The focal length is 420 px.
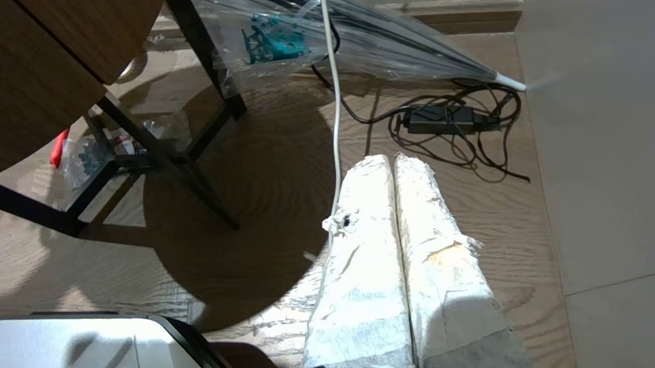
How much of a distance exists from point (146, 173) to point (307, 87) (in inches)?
15.59

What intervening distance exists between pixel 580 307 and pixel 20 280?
1.01m

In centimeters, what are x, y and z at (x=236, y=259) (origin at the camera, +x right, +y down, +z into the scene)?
(-17.2, 14.3, 80.5)

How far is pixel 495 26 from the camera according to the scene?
34.99 inches

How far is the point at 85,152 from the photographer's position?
91.6 centimetres

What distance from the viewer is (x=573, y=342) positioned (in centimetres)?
64.7

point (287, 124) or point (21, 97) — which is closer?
point (21, 97)

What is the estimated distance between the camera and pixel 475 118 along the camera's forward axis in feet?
2.79

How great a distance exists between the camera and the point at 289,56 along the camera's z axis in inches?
33.10

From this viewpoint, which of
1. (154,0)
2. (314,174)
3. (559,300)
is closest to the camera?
(154,0)

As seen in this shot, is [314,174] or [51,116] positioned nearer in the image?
[51,116]

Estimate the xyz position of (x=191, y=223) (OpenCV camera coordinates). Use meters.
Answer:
(-0.271, 0.077, 0.849)

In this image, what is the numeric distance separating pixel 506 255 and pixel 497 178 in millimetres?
156

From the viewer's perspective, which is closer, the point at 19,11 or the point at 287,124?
the point at 19,11

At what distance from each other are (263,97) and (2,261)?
24.28 inches

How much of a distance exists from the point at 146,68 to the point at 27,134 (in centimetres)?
79.4

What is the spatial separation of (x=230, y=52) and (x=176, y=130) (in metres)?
0.22

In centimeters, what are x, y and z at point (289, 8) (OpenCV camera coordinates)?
(-6.8, -31.4, 76.0)

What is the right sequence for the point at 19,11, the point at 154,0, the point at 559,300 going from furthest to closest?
the point at 559,300 > the point at 154,0 > the point at 19,11

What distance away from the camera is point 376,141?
87.4 centimetres

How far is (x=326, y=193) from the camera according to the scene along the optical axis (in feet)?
2.75

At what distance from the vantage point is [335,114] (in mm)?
926

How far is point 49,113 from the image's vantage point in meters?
0.31
